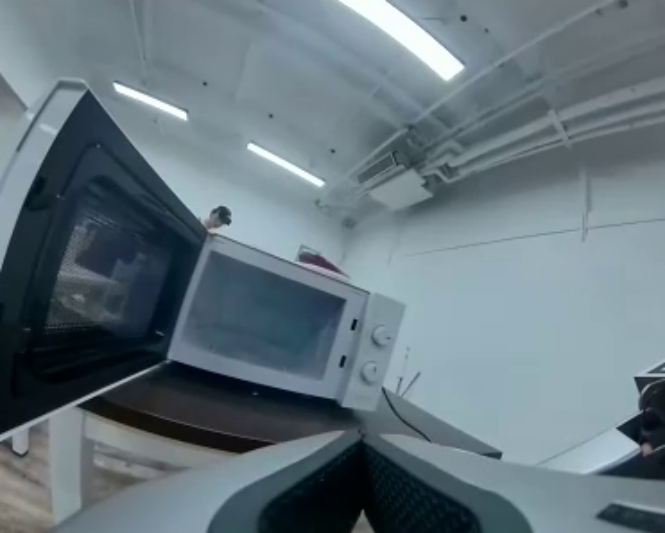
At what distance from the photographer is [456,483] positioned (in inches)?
2.13

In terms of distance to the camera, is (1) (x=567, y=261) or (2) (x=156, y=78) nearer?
(1) (x=567, y=261)

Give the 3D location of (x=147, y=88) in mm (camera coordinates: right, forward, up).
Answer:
(-2899, 3521, 2779)

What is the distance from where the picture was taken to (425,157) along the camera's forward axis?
2.989 m

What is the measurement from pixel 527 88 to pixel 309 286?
107.52 inches

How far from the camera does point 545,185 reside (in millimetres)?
2000

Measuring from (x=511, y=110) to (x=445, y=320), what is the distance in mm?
2158

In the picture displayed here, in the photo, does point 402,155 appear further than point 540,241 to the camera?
Yes

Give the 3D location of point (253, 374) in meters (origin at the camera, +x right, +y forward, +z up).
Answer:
(-0.150, 0.476, -0.197)

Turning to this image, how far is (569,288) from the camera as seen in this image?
59.58 inches

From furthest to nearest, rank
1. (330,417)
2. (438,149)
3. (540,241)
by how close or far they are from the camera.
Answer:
(438,149), (540,241), (330,417)

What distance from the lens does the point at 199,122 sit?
404.5 cm

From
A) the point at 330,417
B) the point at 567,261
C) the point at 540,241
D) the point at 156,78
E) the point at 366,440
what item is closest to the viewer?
the point at 366,440

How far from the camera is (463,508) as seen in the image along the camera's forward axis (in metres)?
0.044

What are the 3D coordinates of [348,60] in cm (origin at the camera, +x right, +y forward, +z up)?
(11.2, 248.8, 214.1)

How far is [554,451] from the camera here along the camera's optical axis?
1.119 metres

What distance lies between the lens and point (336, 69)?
2631 mm

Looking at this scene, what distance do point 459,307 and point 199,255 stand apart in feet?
7.777

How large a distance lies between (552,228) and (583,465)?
7.979ft

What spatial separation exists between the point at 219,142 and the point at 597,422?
5.667 meters

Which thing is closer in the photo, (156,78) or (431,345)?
(431,345)

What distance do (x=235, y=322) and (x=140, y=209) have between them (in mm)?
300

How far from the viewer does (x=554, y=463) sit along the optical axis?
9.5 cm
